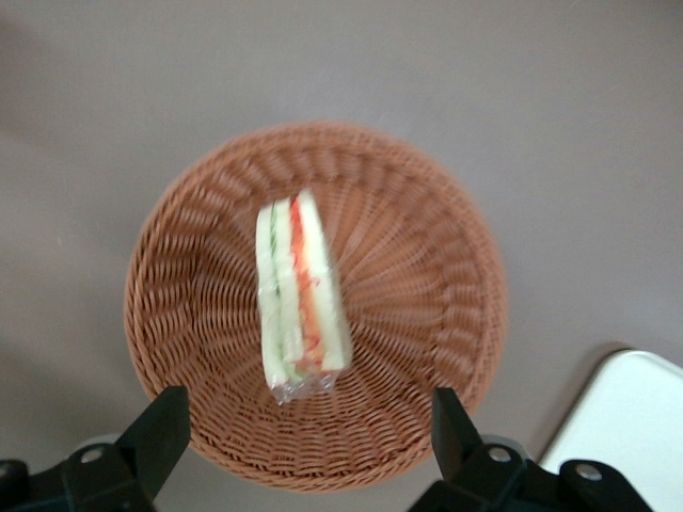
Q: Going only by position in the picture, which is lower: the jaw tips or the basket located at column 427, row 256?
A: The jaw tips
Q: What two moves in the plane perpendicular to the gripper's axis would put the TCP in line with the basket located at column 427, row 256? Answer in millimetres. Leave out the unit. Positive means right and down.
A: 85, -24
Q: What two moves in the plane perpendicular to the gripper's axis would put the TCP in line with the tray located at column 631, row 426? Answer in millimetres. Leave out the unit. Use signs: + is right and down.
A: 287, 141
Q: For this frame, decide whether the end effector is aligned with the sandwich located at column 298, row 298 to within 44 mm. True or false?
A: True
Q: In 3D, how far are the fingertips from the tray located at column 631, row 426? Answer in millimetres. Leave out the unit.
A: 381
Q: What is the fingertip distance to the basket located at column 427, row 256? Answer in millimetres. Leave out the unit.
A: 219
